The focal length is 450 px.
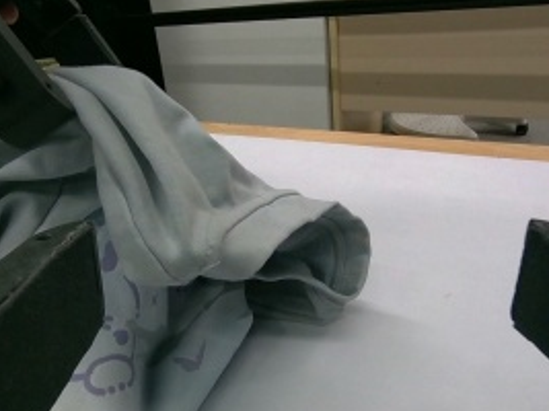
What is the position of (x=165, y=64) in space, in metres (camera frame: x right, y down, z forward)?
(-0.446, -0.577, 1.819)

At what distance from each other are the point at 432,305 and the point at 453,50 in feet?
4.339

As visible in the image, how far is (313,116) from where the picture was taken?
1676 mm

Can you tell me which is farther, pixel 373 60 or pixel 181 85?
pixel 181 85

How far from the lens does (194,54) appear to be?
5.749 feet

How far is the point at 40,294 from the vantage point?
0.072 m

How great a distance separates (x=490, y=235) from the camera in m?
0.317

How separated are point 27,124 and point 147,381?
12.4cm

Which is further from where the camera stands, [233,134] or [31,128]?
[233,134]

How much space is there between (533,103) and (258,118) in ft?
3.093

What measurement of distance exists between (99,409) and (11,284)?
5.44 inches

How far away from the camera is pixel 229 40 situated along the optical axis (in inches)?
65.61

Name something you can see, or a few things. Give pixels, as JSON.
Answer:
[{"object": "shirt", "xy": [171, 208]}]

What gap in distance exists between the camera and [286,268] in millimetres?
238

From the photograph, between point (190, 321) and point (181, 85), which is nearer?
point (190, 321)

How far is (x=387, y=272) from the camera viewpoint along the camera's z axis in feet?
0.959

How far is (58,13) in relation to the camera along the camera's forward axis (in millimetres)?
215

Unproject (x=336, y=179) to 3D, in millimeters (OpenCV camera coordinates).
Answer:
(58, -24, 422)
